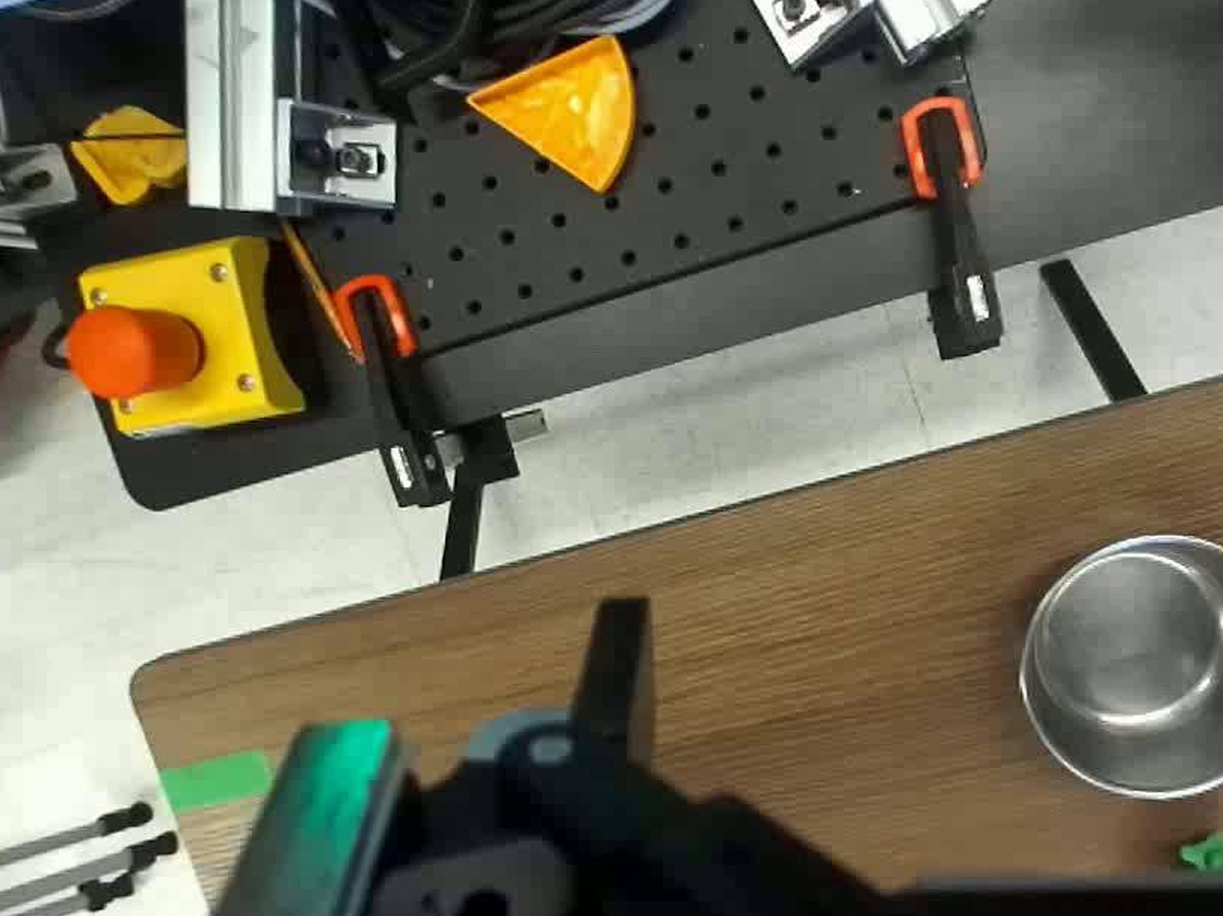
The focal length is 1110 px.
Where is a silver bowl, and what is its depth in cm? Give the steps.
Position in the image: (1130, 660)
Edge pixels: (1137, 798), (1149, 536)
Span in the image = √((1149 - 1137)² + (798 - 536)²) = 262 px
Real span ≈ 12.2 cm
Distance from the camera = focal length × real span / span in the image = 1110 × 12.2 / 262 = 51.7 cm
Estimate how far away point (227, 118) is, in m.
0.479
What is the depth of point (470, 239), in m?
0.516
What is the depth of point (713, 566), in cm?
55.5
